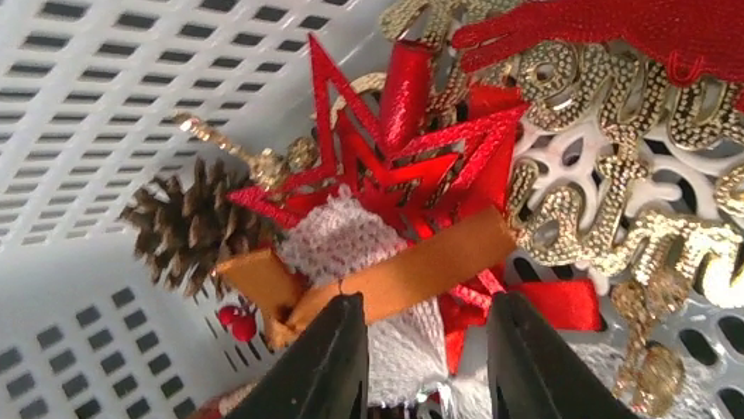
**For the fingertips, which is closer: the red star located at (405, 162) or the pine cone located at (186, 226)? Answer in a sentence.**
For the red star located at (405, 162) versus the pine cone located at (186, 226), the item nearer the tool tip is the red star.

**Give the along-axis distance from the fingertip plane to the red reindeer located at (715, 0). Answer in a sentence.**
The forward offset of the red reindeer located at (715, 0) from the gripper's fingertips along the approach axis is 3.6 centimeters.

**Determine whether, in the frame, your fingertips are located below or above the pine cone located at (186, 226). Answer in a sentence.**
The fingertips appear below the pine cone located at (186, 226) in the frame.

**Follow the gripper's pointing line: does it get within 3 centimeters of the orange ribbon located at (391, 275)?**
yes

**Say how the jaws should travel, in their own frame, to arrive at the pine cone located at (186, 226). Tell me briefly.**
It's 7.4 centimeters left, 3.0 centimeters down and 6.8 centimeters forward.

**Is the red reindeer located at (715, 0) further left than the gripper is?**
no

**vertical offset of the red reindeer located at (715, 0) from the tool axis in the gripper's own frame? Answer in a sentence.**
Looking through the wrist camera, the vertical separation between the gripper's forward line and the red reindeer located at (715, 0) is 4.8 centimeters up.

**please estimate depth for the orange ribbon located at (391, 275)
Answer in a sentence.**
The orange ribbon located at (391, 275) appears at a camera distance of 13.1 centimeters.

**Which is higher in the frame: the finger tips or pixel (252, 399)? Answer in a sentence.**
In the frame, the finger tips appear higher than pixel (252, 399).

